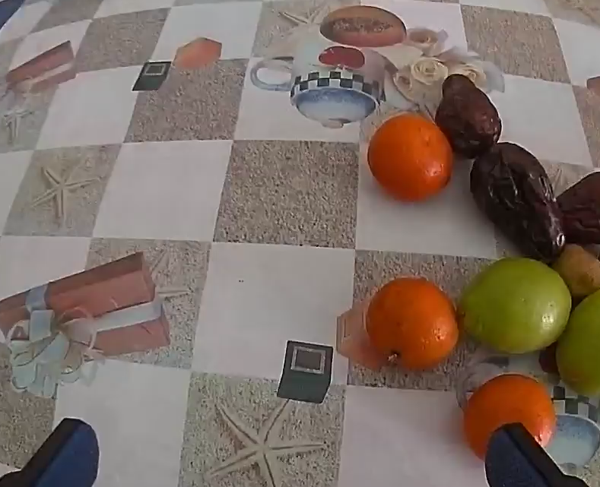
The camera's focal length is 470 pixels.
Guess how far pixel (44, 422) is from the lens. ~7.3 inches
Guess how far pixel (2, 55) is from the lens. ~12.1 inches
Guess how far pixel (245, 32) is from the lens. ~10.9 inches
